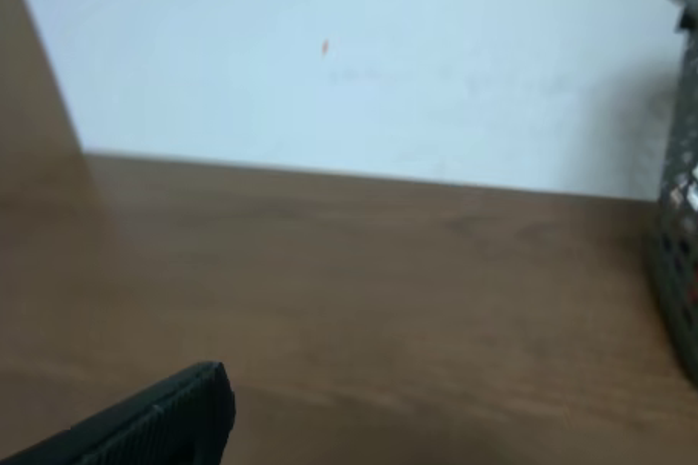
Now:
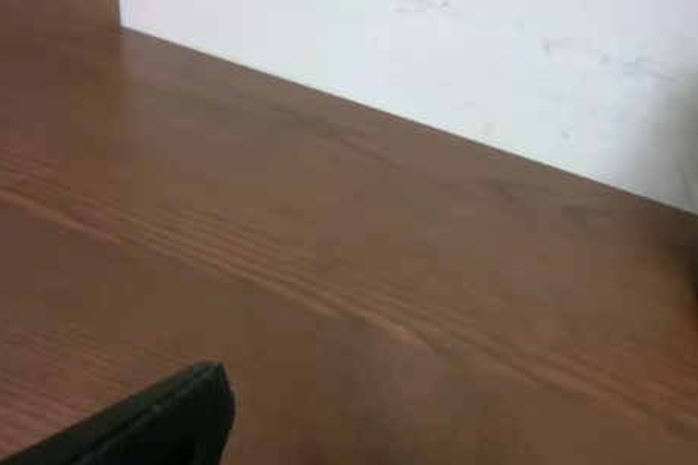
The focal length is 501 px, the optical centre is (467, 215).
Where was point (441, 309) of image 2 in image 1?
[419, 367]
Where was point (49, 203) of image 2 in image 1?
[64, 358]
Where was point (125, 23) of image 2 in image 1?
[85, 150]
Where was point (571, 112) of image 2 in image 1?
[510, 137]
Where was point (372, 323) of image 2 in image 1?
[360, 397]
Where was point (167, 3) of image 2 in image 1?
[121, 122]
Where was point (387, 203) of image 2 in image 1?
[358, 273]
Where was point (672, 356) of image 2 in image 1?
[630, 357]
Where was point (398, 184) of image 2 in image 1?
[365, 250]
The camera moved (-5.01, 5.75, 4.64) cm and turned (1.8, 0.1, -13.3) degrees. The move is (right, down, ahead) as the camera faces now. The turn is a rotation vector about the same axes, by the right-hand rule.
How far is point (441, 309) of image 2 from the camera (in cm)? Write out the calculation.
Same point in image 1: (419, 367)
Lens distortion: small
Corrected for the turn = (419, 367) rotated by (-1.8, -0.1, 13.3) degrees = (382, 369)
Disparity in y = 369 - 309 = 60 px
Pixels from centre = 369 - 215 = 154 px
Depth = (focal length * move down - pixels from centre * move ahead) / disparity = (501 * 5.75 - 154 * 4.64) / 60 = (2880.75 - 714.56) / 60 = 2166.19 / 60 = 36.1 cm
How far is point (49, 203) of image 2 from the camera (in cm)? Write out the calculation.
Same point in image 1: (64, 358)
Lens distortion: small
Corrected for the turn = (64, 358) rotated by (-1.8, -0.1, 13.3) degrees = (36, 277)
Disparity in y = 277 - 203 = 74 px
Pixels from centre = 277 - 215 = 62 px
Depth = (focal length * move down - pixels from centre * move ahead) / disparity = (501 * 5.75 - 62 * 4.64) / 74 = (2880.75 - 287.68) / 74 = 2593.07 / 74 = 35.0 cm
